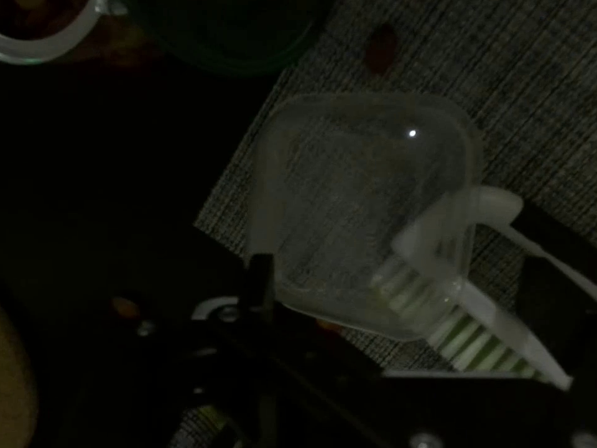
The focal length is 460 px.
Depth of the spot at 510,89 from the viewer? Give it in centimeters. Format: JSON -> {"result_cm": 17.0}
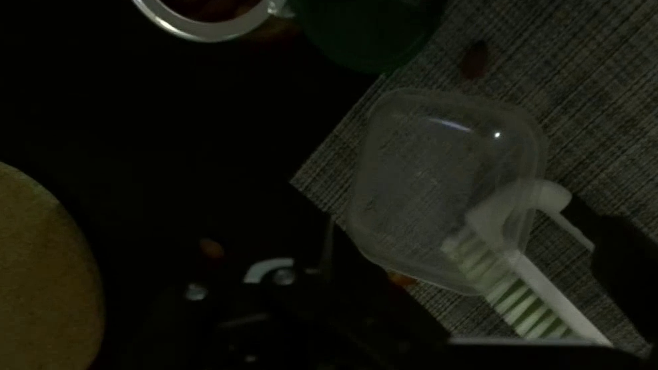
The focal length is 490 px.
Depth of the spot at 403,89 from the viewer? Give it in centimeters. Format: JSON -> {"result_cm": 24.9}
